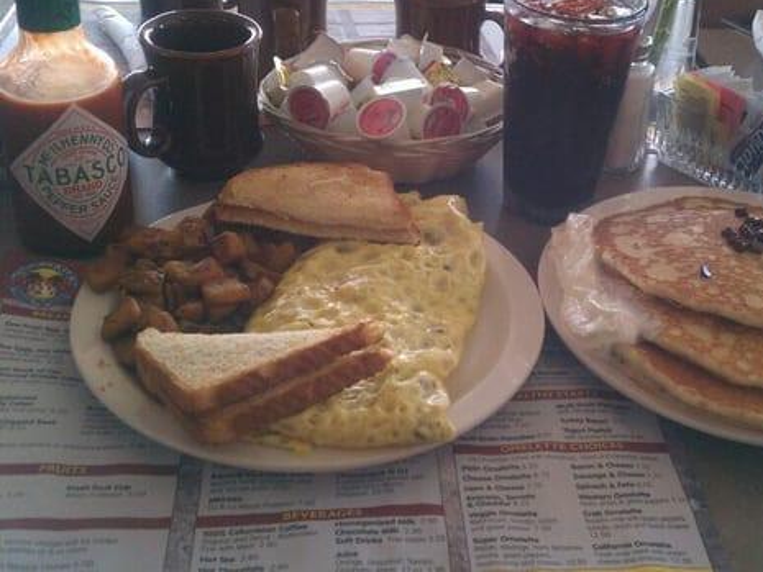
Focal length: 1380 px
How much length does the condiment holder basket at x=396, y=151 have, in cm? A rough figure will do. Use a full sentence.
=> The longest side of the condiment holder basket at x=396, y=151 is approximately 16 cm.
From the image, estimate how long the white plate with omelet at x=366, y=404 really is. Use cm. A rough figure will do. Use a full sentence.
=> At full length, the white plate with omelet at x=366, y=404 measures close to 26 cm.
